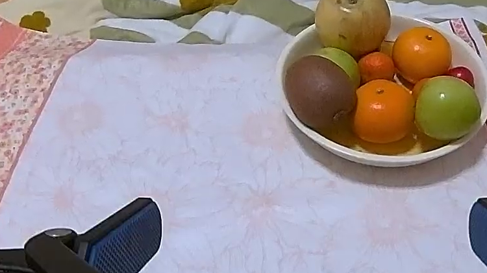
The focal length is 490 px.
To decrease the gap between the green apple at (447, 103) and the kiwi at (321, 91) by moving only the green apple at (447, 103), do I sweep it right or left in the image? Left
Which word wrongly describes where the green apple at (447, 103) is relative to the kiwi at (321, 91), right or left? Left
